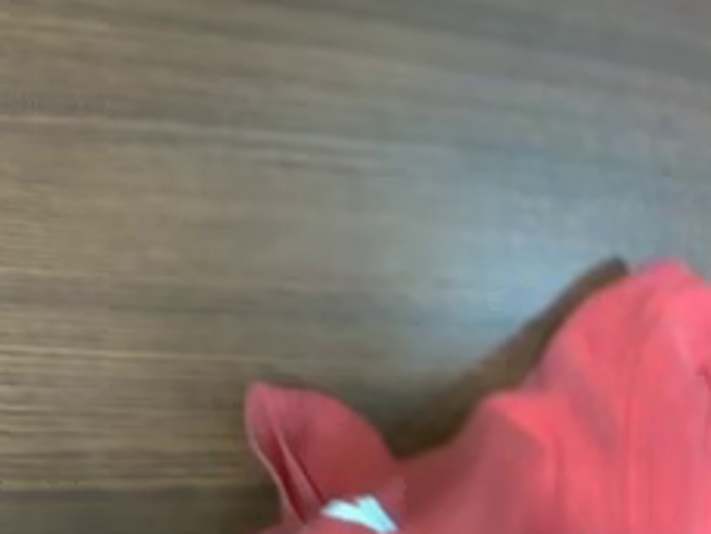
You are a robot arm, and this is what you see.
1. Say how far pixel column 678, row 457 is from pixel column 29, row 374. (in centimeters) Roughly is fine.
21
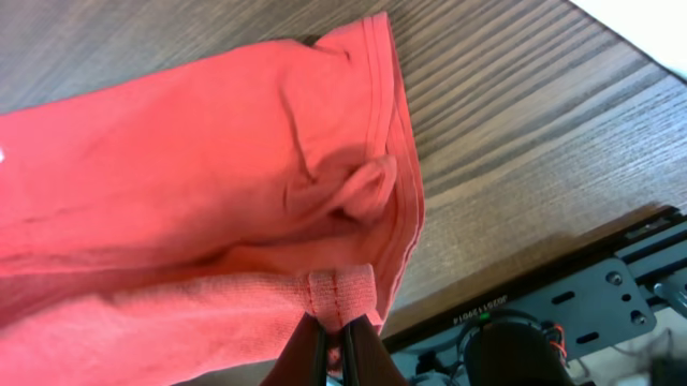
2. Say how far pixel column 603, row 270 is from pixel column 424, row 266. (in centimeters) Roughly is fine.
12
